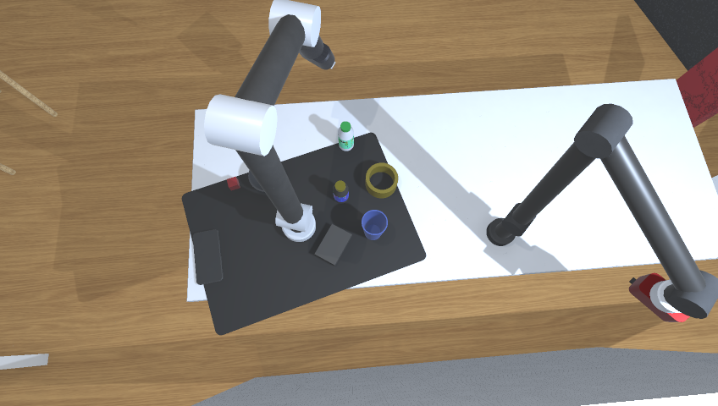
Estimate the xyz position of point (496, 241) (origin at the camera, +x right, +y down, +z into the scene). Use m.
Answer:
(0.396, 0.111, 1.190)

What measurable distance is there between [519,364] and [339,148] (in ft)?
3.369

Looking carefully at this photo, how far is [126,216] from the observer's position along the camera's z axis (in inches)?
84.55

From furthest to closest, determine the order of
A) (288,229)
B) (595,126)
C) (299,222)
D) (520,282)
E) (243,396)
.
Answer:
(520,282), (243,396), (288,229), (299,222), (595,126)

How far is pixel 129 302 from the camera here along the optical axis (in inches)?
79.43

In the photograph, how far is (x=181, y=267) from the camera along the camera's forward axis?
2072 mm

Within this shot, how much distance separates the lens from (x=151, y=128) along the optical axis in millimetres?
2304

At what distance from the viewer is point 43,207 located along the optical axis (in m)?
2.157

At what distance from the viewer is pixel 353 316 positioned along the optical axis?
2.010m

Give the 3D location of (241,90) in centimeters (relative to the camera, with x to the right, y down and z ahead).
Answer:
(-17.5, -16.8, 61.8)

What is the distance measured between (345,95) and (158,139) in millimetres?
1070

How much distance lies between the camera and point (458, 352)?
196.7cm

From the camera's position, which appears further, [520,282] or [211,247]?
[520,282]

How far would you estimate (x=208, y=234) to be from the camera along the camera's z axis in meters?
1.209

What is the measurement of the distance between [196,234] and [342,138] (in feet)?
1.679

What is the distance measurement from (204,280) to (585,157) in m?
0.990

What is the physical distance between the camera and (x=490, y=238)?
47.34 inches

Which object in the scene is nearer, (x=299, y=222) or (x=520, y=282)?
(x=299, y=222)

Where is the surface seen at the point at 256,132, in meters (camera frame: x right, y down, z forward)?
(-0.141, -0.098, 0.570)

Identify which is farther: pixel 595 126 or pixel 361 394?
pixel 361 394

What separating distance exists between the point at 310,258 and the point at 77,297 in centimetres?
151.4

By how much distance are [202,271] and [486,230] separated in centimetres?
83.2

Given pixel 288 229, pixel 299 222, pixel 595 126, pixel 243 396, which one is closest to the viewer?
pixel 595 126
